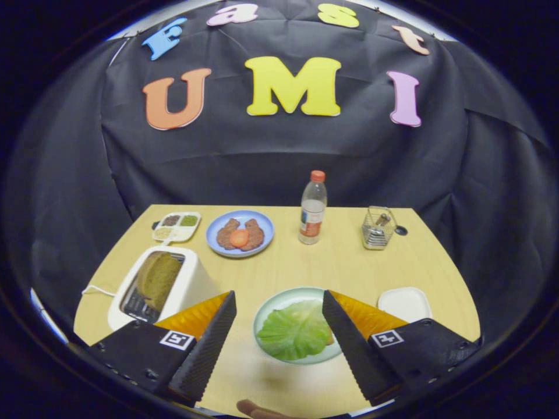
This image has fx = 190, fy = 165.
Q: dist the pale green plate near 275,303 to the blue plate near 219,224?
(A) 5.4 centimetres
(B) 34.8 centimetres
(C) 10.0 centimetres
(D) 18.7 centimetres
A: B
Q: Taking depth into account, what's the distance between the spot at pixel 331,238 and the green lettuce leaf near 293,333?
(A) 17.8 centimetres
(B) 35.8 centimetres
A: B
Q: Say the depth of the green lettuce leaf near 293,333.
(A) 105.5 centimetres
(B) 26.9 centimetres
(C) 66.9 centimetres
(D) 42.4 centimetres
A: B
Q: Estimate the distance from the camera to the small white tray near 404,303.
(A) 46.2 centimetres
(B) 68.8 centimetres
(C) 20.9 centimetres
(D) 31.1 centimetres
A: D
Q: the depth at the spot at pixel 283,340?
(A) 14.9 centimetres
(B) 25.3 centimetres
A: B
